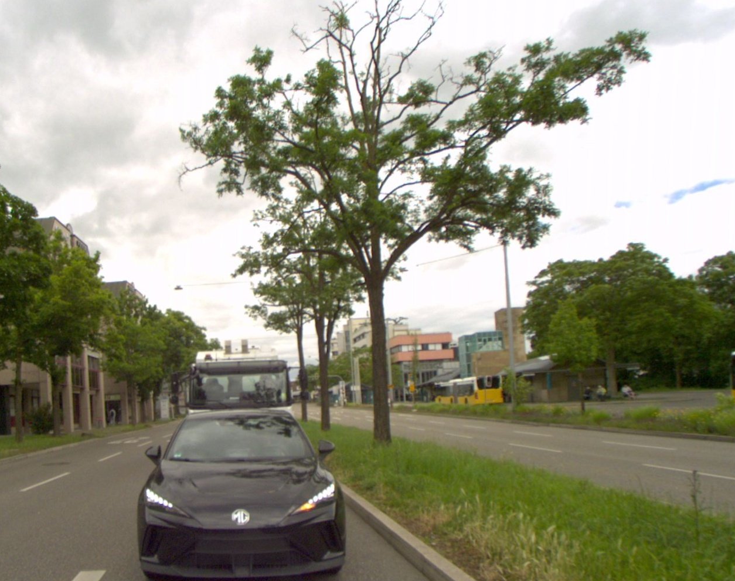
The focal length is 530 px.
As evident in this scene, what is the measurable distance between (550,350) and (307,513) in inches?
1071

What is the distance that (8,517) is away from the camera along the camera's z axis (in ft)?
22.7

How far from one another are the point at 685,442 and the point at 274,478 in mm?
18745

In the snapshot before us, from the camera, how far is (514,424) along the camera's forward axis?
3121 cm

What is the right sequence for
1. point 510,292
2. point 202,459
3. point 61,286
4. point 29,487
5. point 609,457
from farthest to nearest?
point 510,292
point 61,286
point 609,457
point 29,487
point 202,459

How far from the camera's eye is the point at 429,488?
8.00 metres

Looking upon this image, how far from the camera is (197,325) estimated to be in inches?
2808

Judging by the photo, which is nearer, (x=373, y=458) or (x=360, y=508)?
(x=360, y=508)

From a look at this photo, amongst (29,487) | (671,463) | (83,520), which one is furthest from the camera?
(671,463)

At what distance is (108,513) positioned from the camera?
738cm

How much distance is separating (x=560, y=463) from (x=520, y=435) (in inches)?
392

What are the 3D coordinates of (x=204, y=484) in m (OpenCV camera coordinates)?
(-1.50, 1.76, 4.54)

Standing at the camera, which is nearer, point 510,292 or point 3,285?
point 3,285

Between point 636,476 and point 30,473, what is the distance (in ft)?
46.7

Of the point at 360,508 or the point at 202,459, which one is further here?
the point at 360,508

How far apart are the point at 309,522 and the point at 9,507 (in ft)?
23.3

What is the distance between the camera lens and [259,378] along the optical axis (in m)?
12.0

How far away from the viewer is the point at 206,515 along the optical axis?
3.85 m

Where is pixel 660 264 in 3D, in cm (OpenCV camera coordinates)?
(2069, -116, 4858)

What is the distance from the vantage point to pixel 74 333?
2383cm

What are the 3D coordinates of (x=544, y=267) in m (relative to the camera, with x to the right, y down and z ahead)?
(14.51, -1.39, 54.69)

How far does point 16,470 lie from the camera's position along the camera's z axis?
508 inches

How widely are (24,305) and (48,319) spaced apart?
4051 millimetres
